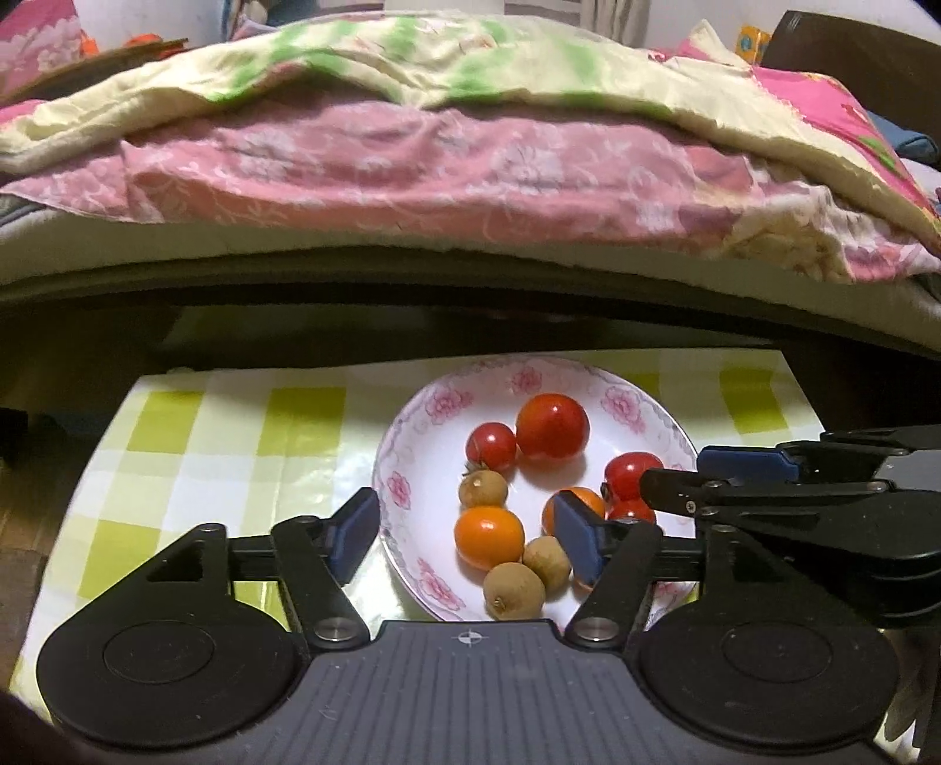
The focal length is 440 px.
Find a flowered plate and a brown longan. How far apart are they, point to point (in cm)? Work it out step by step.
Flowered plate: pixel (406, 436), depth ≈ 23.9 cm
Brown longan: pixel (484, 489), depth ≈ 21.9 cm
Offset in the image plane ≈ 4.9 cm
Depth offset = 23.9 - 21.9 = 2.0 cm
Distance = sqrt(offset in the image plane^2 + depth offset^2) = sqrt(4.9^2 + 2.0^2) = 5.3 cm
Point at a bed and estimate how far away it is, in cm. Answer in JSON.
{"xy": [412, 177], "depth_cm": 22.3}
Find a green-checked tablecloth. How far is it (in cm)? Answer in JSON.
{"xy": [194, 448], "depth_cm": 25.1}
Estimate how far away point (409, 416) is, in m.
0.244
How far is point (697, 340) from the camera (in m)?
0.296
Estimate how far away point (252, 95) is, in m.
0.216
